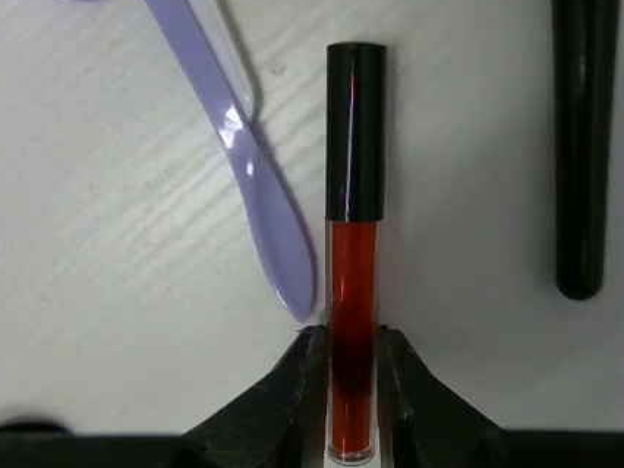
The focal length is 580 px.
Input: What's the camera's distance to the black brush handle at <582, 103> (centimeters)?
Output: 11.8 centimeters.
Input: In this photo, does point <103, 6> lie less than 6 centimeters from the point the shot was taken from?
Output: No.
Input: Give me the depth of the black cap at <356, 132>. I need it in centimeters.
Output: 12.7 centimeters.
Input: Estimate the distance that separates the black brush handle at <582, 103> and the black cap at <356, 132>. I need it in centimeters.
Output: 4.8 centimeters.
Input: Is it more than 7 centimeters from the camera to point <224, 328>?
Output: Yes.
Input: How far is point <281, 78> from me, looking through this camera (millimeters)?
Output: 138 millimeters.
